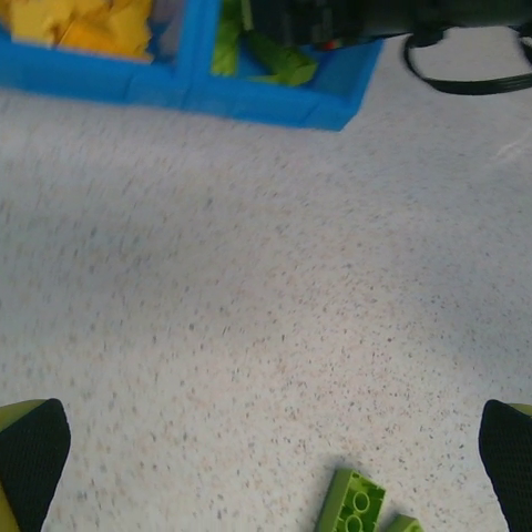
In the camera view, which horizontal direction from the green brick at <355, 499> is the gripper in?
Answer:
left
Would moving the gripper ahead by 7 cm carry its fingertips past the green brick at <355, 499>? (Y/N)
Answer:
N.
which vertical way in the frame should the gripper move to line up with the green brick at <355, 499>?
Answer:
down
